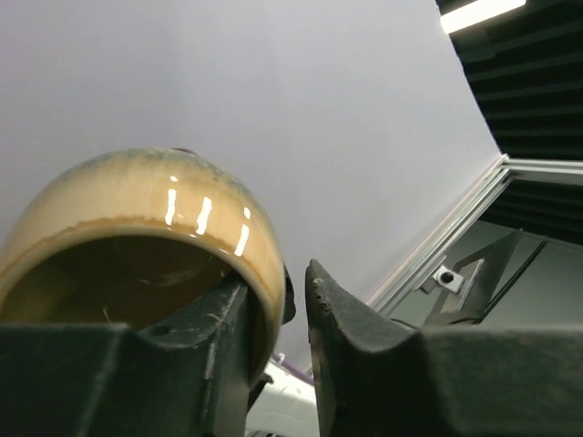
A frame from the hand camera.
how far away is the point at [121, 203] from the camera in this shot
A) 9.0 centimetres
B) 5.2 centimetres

A

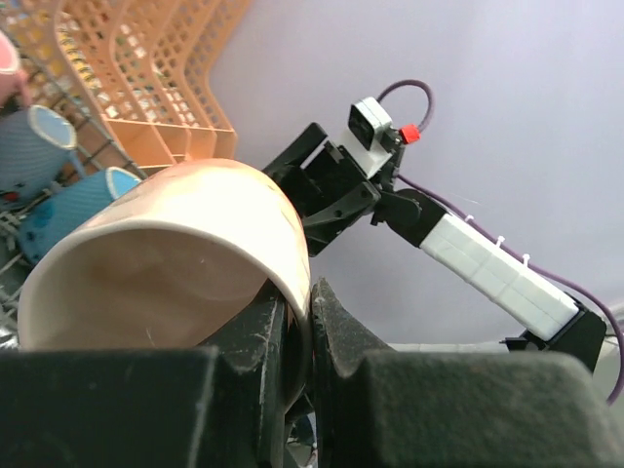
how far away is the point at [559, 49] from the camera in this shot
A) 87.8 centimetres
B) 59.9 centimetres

B

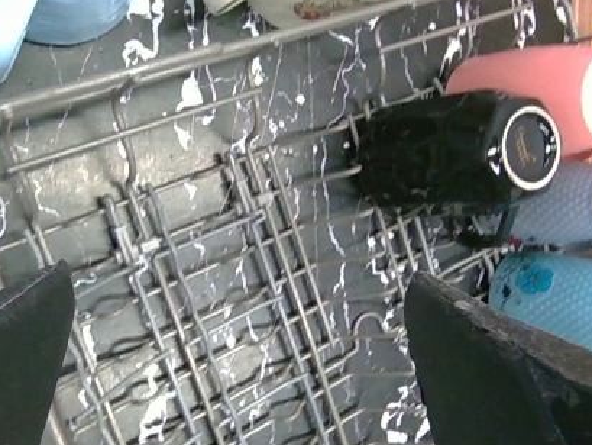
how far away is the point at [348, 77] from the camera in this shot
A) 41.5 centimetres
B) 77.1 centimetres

A

